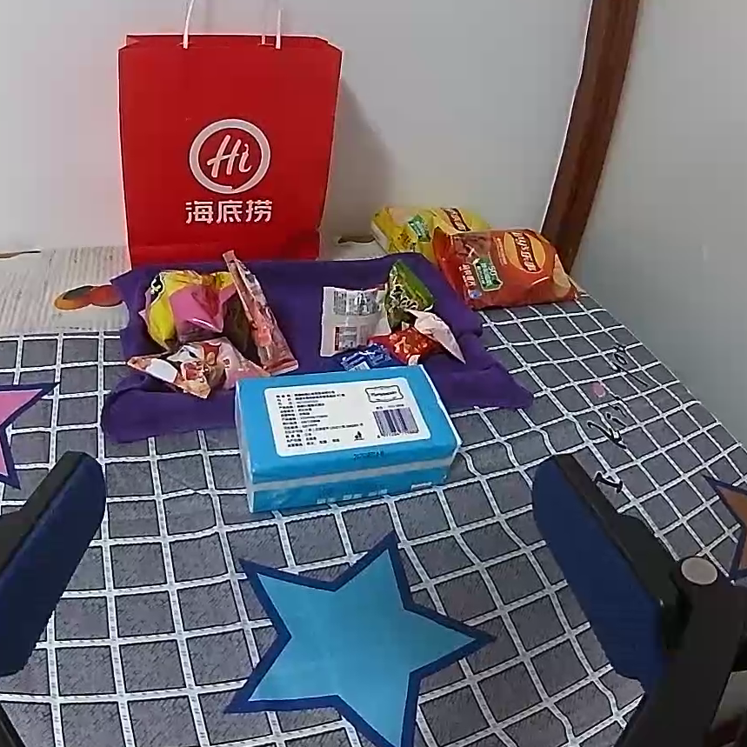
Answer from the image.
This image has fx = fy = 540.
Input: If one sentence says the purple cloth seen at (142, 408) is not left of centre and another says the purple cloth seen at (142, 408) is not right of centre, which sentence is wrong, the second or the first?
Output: the first
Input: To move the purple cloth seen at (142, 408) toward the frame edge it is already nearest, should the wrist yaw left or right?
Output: right
